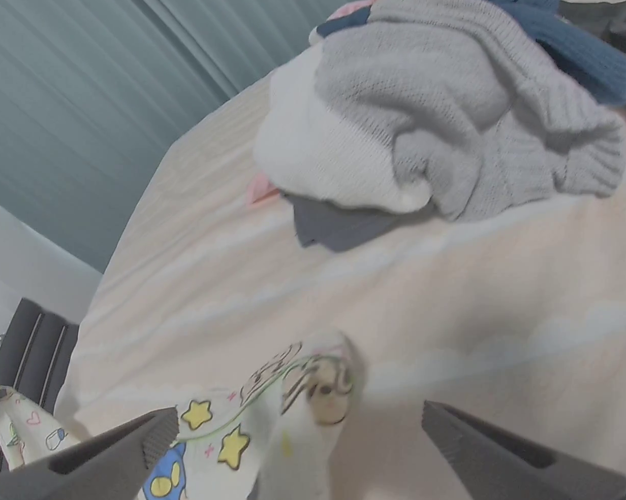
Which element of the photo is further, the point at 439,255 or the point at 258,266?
the point at 258,266

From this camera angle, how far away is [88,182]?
118.1 cm

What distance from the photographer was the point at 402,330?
13.1cm

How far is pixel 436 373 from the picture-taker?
0.109 meters

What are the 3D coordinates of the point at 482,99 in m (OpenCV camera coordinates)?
(0.096, -0.087, 0.125)

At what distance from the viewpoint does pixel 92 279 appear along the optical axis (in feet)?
5.115

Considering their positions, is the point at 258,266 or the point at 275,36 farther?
the point at 275,36

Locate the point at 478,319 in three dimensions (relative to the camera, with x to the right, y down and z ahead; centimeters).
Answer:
(8.2, 3.2, 11.5)

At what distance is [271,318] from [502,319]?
0.139 m

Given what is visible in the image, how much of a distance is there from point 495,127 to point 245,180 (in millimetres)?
275

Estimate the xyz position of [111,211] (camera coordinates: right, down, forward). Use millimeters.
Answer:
(-1237, -264, 1356)

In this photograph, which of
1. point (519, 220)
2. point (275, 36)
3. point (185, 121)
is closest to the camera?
point (519, 220)

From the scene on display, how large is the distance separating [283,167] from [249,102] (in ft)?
1.895

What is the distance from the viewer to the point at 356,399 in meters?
0.118

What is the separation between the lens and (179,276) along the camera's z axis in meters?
0.275

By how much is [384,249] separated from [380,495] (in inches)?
5.35

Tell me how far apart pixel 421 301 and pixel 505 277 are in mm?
46

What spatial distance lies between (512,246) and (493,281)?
0.99 inches

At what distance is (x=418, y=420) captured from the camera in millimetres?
100

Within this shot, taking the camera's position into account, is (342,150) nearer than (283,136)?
Yes

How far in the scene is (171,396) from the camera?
0.174 m

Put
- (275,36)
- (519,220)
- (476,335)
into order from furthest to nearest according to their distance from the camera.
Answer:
(275,36), (519,220), (476,335)

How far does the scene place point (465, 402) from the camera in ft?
0.311
